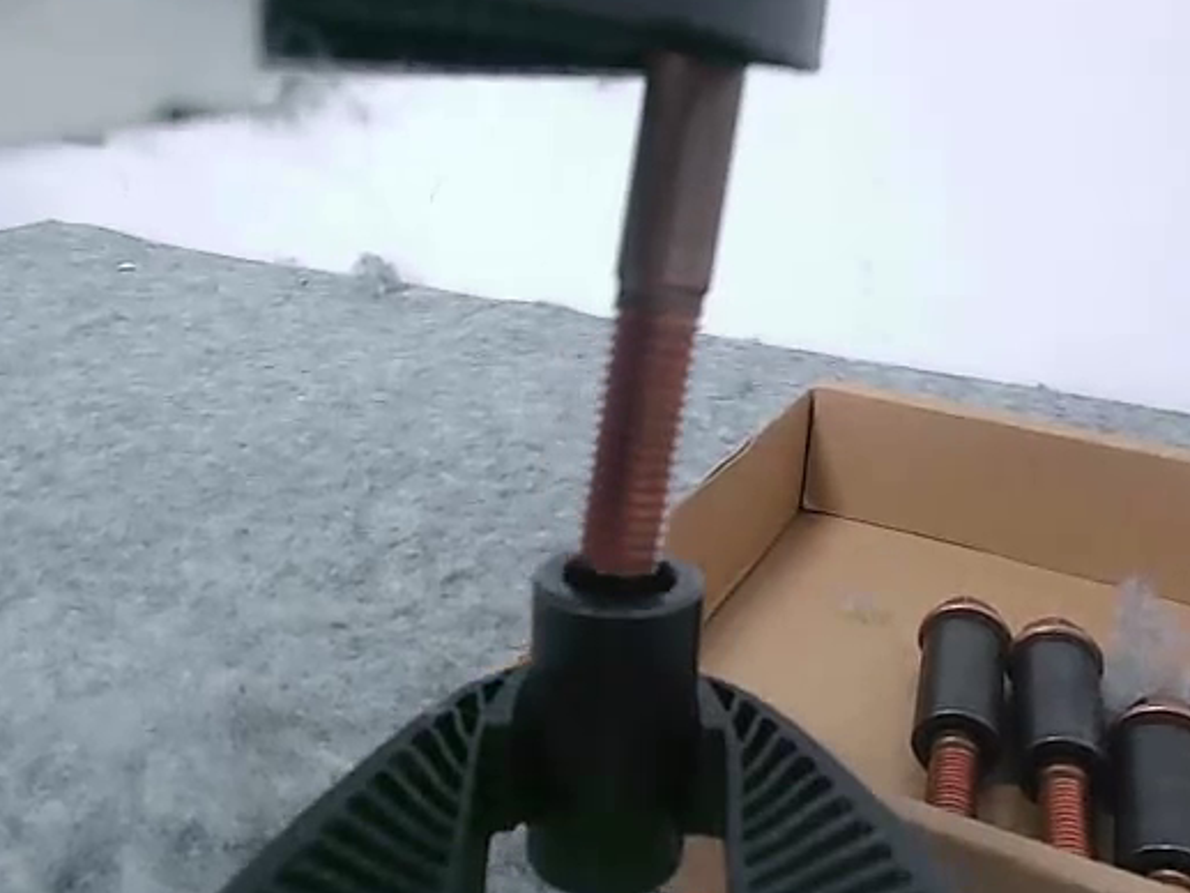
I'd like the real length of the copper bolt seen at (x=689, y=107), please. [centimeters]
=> Approx. 4.9 cm.
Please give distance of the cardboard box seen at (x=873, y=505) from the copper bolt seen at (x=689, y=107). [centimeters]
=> Approx. 21.7 cm.
